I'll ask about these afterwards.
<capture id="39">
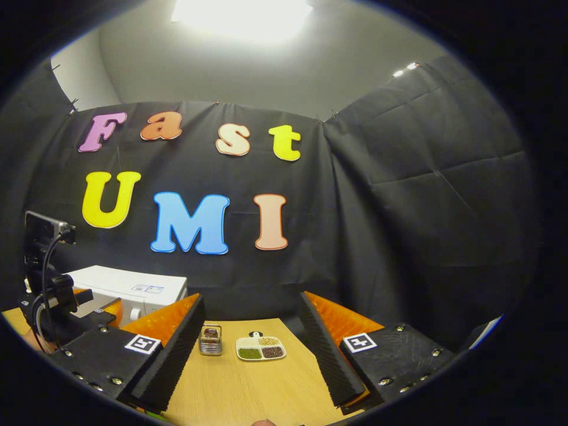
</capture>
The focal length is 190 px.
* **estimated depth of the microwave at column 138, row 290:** 37.8 cm
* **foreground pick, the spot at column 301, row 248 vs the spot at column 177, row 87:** the spot at column 301, row 248
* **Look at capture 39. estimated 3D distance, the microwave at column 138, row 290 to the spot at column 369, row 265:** 89.4 cm
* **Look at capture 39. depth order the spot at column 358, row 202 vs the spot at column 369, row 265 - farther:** the spot at column 358, row 202
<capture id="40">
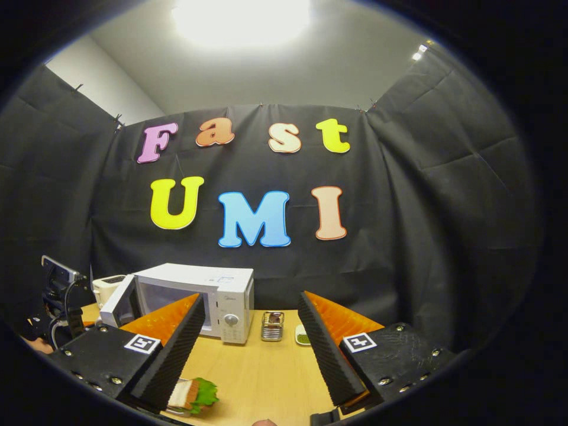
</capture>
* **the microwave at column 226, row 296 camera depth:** 46.6 cm
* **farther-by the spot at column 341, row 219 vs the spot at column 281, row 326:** 41.9 cm
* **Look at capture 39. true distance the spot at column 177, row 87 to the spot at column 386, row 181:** 231.8 cm
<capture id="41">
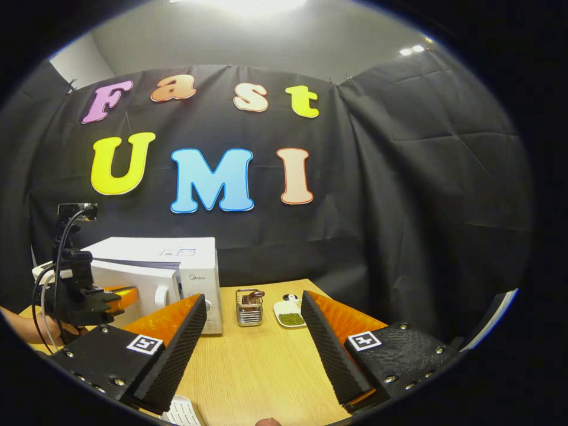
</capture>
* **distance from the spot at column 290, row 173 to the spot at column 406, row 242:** 64.2 cm
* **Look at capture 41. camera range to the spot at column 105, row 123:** 49.7 cm
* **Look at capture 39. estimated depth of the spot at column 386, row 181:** 75.6 cm
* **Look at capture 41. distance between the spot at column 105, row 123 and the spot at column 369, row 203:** 138.3 cm
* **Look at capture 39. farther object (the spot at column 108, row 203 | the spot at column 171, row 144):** the spot at column 171, row 144
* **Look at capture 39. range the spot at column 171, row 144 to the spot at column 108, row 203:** 46.3 cm
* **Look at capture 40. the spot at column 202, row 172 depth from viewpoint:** 91.6 cm
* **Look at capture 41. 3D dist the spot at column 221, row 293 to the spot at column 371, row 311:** 77.8 cm
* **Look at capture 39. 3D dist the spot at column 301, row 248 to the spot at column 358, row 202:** 38.1 cm
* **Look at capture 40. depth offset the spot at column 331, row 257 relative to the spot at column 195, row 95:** -93.8 cm
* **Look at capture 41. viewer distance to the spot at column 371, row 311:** 81.0 cm
